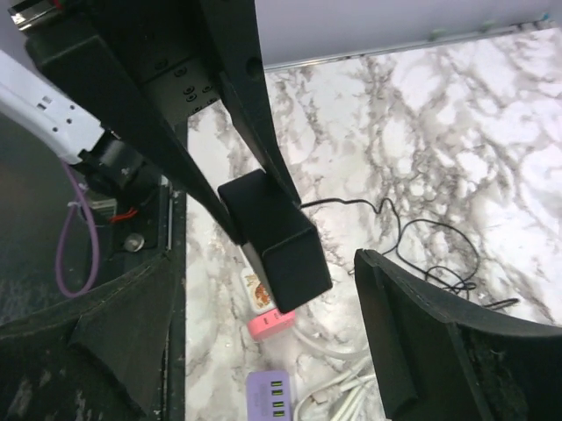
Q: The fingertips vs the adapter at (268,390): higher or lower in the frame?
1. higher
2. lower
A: 1
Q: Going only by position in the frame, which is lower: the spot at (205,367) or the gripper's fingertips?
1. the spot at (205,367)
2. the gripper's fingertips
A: 1
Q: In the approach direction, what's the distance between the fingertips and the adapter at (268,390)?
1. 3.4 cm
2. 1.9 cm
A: 2
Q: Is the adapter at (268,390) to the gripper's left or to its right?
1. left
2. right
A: 1
